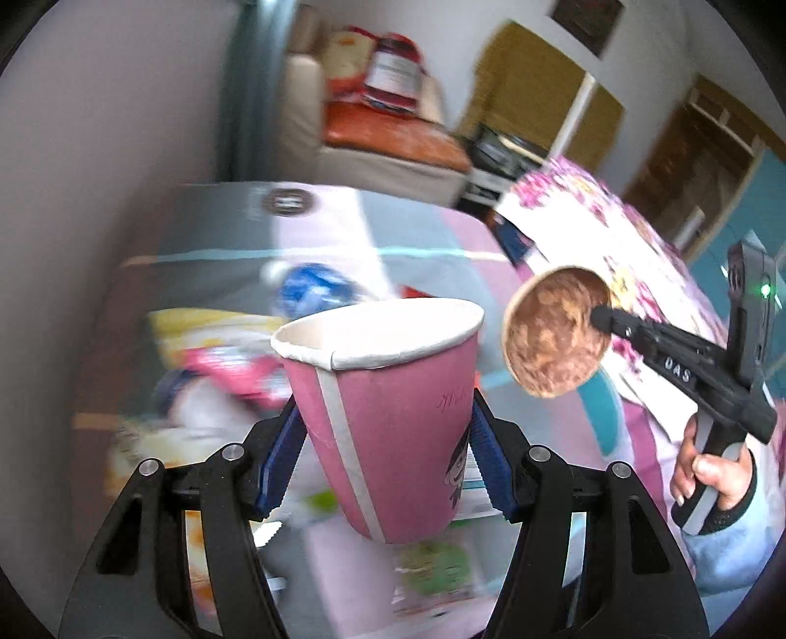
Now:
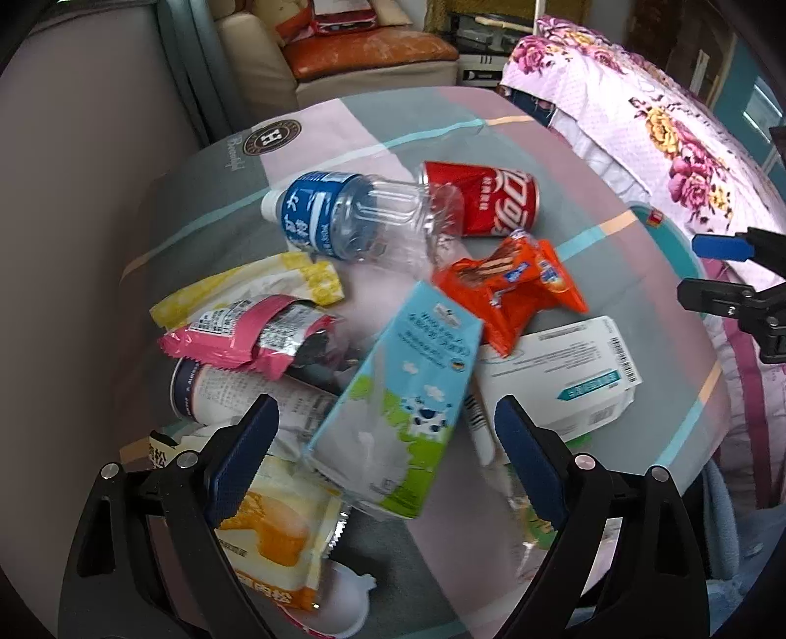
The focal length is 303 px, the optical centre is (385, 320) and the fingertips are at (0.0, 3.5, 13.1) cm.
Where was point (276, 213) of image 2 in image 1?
[273, 283]
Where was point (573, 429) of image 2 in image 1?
[456, 511]
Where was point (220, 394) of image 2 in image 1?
[205, 407]
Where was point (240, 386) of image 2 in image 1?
[224, 407]
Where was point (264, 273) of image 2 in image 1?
[252, 327]
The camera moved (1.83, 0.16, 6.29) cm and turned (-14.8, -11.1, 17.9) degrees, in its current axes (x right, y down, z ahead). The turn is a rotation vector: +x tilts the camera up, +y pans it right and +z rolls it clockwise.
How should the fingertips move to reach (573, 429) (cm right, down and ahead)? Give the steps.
Same point in image 1: (456, 511)
Lens distortion: too large to triangulate
Estimated depth ~ 15.5 cm
Right of the camera ~ 11.8 cm
Down from the camera ~ 6.9 cm
From the fingertips = (right, down, depth) - fingertips = (11.8, 6.9, 15.5) - (0.0, 3.5, 13.1) = (11.8, 3.4, 2.4) cm
If I closed now, would that point be between the fingertips? no
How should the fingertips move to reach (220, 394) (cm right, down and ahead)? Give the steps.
Same point in image 1: (205, 407)
Lens distortion: large, but it mostly cancels out here
Without the rotation = (205, 407) rotated by (14.8, 11.1, -17.9) degrees = (302, 359)
Disparity in x = 302 - 220 = 82 px
Pixels from centre = 302 - 385 = -83 px
Depth = (focal length * move right - pixels from centre * move ahead) / disparity = (303 * 1.83 - (-83) * 6.29) / 82 = (554.49 - (-522.07)) / 82 = 1076.56 / 82 = 13.1 cm
Right of the camera ~ -8.1 cm
Down from the camera ~ 3.7 cm
From the fingertips = (right, down, depth) - fingertips = (-8.1, 3.7, 13.1) - (0.0, 3.5, 13.1) = (-8.1, 0.2, 0.0) cm
If I closed now, would that point be between the fingertips? no
